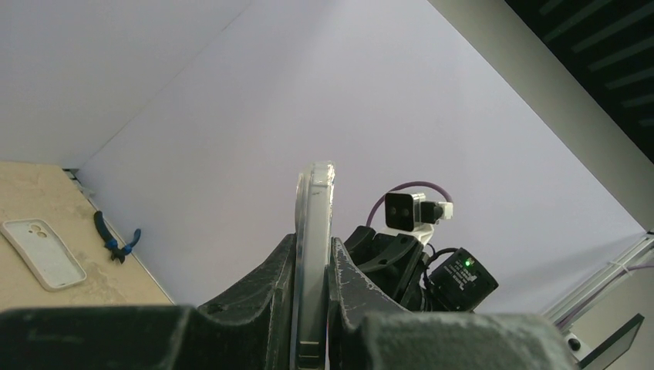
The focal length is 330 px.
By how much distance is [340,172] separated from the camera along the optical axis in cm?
80.4

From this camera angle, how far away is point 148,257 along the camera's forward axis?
847mm

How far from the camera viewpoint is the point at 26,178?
0.684 m

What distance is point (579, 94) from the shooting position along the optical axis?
223.7 centimetres

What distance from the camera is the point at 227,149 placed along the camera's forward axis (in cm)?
83.0

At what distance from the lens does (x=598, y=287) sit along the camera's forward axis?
2.383ft

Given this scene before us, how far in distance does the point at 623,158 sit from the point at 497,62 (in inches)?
42.03

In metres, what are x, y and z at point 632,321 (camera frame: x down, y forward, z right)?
(0.240, 0.591, 0.542)

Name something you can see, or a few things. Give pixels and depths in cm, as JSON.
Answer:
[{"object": "white case", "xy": [42, 253], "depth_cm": 58.7}]

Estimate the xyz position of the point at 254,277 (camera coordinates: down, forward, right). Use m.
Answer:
(0.026, 0.094, -0.022)

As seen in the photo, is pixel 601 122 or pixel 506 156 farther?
pixel 601 122

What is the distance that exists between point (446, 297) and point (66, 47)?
735 millimetres

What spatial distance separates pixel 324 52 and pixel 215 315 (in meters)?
0.823

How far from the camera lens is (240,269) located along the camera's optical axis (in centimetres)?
82.6

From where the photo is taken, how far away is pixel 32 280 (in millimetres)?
543

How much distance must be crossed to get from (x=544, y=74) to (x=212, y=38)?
2293 mm

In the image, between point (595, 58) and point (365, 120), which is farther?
point (595, 58)

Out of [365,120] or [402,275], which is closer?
[402,275]
